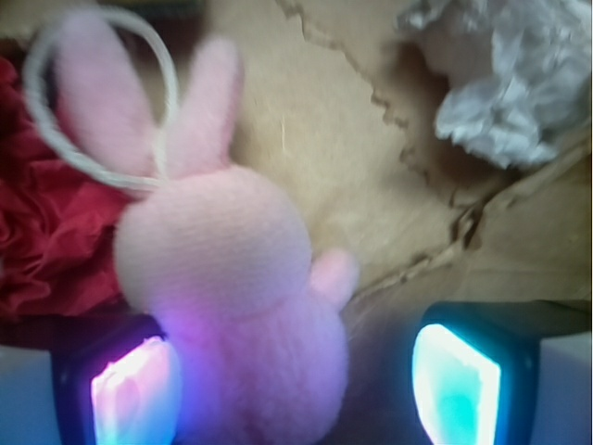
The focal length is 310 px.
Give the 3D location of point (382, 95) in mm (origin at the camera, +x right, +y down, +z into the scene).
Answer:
(29, -38, 87)

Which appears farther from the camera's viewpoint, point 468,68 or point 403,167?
point 403,167

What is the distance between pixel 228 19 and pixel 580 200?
11.8cm

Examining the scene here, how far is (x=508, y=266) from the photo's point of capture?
86 mm

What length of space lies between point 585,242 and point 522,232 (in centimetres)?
2.3

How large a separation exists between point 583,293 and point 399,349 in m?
0.061

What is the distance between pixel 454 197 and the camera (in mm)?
85

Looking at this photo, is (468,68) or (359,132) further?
(359,132)

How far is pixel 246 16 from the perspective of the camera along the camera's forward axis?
0.088 meters

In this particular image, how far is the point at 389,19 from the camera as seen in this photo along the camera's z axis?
8.9 cm

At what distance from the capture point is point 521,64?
56 millimetres

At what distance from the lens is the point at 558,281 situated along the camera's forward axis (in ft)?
0.281

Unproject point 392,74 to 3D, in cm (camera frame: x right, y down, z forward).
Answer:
(3.3, -4.5, 8.8)

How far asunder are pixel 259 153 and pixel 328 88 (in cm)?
2.8

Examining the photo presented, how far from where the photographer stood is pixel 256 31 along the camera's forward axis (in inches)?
3.46

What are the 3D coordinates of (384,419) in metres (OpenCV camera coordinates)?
(0.031, 0.058, 0.088)

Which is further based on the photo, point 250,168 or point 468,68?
point 250,168

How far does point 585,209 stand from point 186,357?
11.7cm

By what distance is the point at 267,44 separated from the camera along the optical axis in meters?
0.088

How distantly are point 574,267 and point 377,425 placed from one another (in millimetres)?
77

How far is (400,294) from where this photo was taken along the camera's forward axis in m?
0.088
